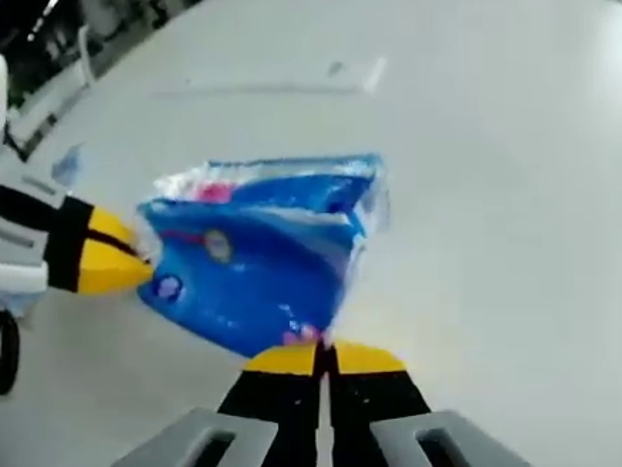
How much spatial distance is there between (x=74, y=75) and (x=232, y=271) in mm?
2152

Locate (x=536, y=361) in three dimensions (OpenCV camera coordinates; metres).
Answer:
(0.096, 0.059, 0.095)

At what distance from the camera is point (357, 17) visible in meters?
0.303

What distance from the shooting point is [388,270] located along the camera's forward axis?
5.46 inches

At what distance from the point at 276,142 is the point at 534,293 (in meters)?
0.187

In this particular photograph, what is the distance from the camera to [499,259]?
0.124 m

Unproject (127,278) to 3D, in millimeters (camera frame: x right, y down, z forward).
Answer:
(-102, 27, 144)

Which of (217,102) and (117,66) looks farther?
(117,66)

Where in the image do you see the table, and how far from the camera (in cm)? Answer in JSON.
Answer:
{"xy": [273, 85], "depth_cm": 25.2}

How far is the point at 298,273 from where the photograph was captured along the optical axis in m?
0.137

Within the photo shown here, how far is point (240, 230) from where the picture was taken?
145 mm

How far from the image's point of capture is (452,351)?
111 mm

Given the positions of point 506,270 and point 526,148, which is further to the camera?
point 526,148

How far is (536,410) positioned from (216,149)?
0.261 meters

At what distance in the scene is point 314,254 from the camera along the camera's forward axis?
0.130 meters

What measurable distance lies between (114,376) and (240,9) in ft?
2.111

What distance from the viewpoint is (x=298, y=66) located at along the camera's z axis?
0.860 ft
